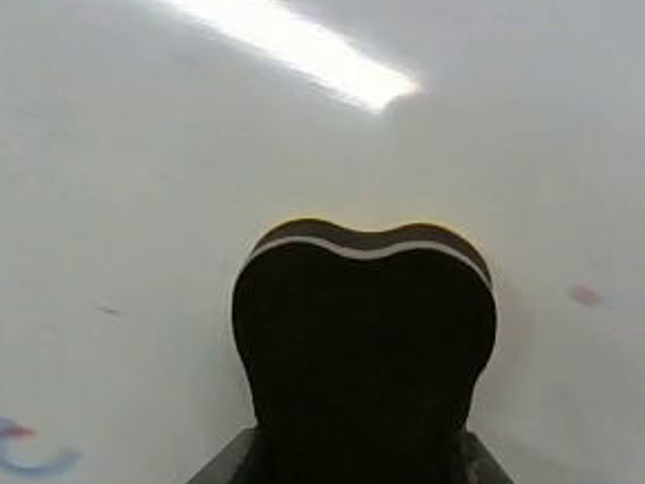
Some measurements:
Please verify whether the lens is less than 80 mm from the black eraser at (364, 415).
No
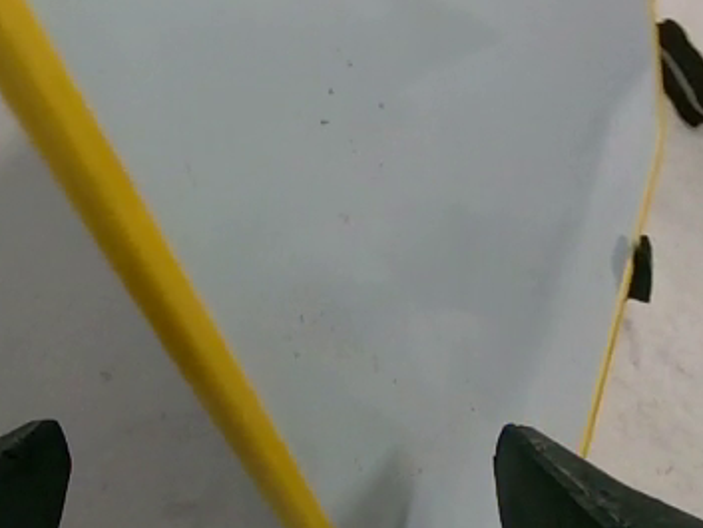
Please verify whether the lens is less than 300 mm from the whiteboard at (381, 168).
Yes
